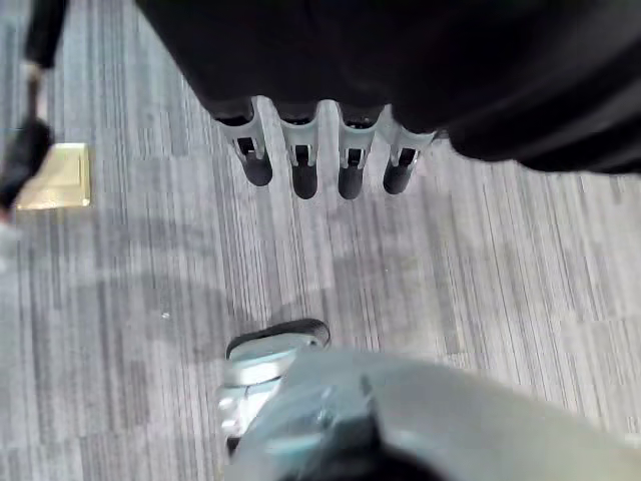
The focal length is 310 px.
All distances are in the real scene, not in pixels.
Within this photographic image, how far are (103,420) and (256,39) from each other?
25.62 inches

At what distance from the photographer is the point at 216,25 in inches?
2.47

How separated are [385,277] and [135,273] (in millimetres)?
472

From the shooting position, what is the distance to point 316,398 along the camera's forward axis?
12.2 centimetres

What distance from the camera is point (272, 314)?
1.965 ft

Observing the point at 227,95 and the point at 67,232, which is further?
the point at 67,232

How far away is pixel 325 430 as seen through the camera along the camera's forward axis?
0.363ft

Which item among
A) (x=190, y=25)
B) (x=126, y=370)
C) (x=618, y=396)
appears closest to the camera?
(x=190, y=25)

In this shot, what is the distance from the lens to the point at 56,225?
0.547 meters

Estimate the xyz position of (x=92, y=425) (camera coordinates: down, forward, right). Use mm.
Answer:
(272, 511, -384)

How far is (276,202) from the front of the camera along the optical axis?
623 millimetres

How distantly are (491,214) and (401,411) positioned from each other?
72.0cm

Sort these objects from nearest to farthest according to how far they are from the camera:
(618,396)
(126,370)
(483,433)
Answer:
(483,433) → (126,370) → (618,396)

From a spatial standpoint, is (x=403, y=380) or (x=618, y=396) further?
(x=618, y=396)

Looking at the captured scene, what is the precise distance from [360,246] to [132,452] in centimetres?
53.6

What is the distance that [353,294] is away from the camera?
2.080 ft

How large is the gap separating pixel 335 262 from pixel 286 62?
565 millimetres

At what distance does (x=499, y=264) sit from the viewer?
2.327 ft

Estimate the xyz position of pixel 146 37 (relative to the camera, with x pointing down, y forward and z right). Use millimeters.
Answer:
(-429, 607, -352)

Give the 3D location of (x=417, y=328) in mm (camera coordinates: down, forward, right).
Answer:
(145, 653, 185)

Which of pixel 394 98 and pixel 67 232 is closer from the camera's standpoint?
pixel 394 98

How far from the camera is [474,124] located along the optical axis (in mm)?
72

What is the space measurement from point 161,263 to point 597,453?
24.39 inches
